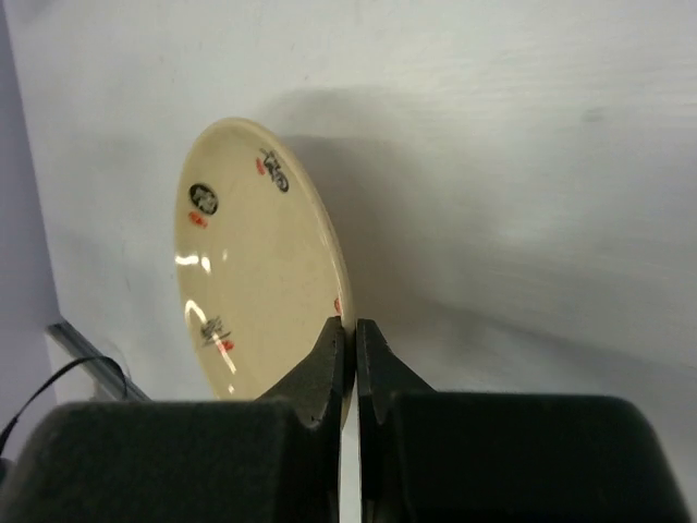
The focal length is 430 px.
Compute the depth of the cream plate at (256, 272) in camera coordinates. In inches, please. 8 in.
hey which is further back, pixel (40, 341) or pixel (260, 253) Pixel (40, 341).
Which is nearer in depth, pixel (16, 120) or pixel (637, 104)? Pixel (637, 104).
